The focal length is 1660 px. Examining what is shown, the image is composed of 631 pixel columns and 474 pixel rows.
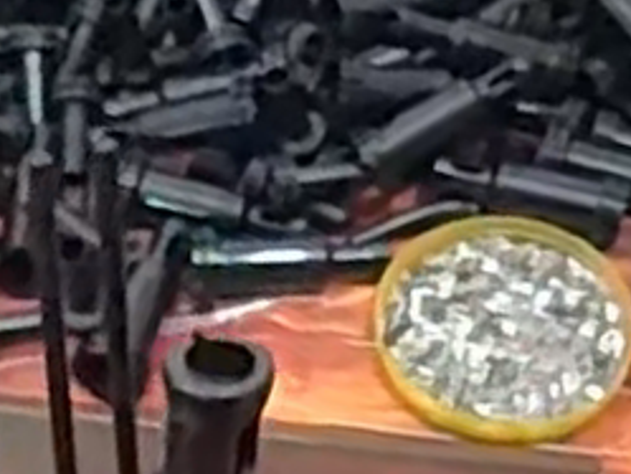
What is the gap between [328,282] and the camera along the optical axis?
55.9 cm

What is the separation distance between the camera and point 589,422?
1.707 ft

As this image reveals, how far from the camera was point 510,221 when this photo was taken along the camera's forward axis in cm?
56.6

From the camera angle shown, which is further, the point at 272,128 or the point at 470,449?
the point at 272,128

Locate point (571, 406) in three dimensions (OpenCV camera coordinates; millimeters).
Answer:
(81, 54, 521)

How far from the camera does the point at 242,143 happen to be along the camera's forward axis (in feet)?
1.924

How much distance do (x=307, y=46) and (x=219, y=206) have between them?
0.248 ft

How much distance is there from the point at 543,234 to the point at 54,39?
0.190m

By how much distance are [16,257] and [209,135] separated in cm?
7.8

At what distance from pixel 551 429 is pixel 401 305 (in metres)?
0.066

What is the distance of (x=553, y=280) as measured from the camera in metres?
0.553

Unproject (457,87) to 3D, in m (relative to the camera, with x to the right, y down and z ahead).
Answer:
(0.049, -0.052, 0.570)

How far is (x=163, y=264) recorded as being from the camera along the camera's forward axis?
55.1 centimetres

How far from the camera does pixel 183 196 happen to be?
0.561 meters

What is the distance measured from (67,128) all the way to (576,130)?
7.08 inches

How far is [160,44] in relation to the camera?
2.018 ft

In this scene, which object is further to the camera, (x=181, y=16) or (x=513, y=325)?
(x=181, y=16)

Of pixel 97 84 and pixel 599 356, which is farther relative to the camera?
pixel 97 84

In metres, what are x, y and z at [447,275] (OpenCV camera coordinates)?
(0.044, 0.013, 0.555)

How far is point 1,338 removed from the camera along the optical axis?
539 mm

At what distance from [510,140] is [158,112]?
125 millimetres
